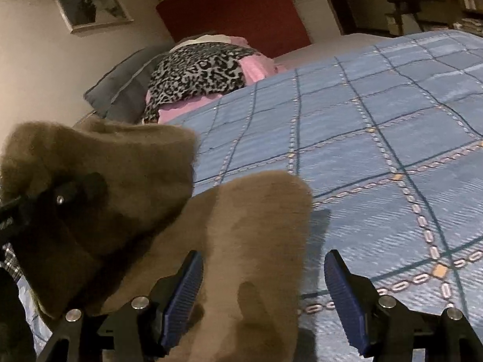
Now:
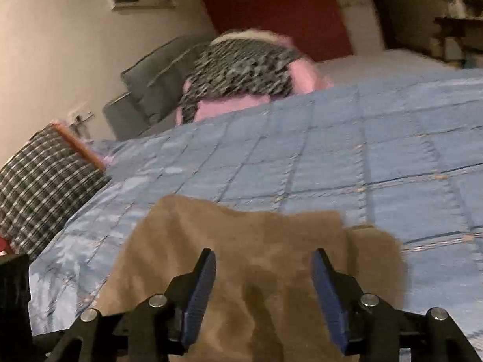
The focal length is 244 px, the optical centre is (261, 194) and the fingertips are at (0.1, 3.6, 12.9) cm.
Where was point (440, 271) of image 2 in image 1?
[363, 210]
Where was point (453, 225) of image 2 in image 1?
[382, 168]
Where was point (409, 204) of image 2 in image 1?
[337, 158]
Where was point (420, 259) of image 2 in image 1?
[343, 203]
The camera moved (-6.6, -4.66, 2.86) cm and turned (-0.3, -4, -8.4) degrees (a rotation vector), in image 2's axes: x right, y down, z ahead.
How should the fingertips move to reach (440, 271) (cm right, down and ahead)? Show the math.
Match in image 1: (363, 210)
Lens distortion: too large to triangulate
Depth: about 18.5 cm
Right of the camera: about 17.8 cm
Down from the camera: about 7.6 cm
From the fingertips = (right, down, depth) - fingertips = (17.8, 7.6, 18.5) - (0.1, 3.6, 12.9) = (17.7, 4.0, 5.6) cm
Between the fingers? no
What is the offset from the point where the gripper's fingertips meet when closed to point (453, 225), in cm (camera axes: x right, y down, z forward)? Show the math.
Match in image 1: (382, 168)
Lens distortion: too large to triangulate
Depth: about 22.3 cm
Right of the camera: about 23.0 cm
Down from the camera: about 3.7 cm
From the fingertips = (right, down, depth) - fingertips = (23.0, 3.7, 22.3) - (0.1, 3.6, 12.9) = (22.9, 0.1, 9.4) cm
Between the fingers? no
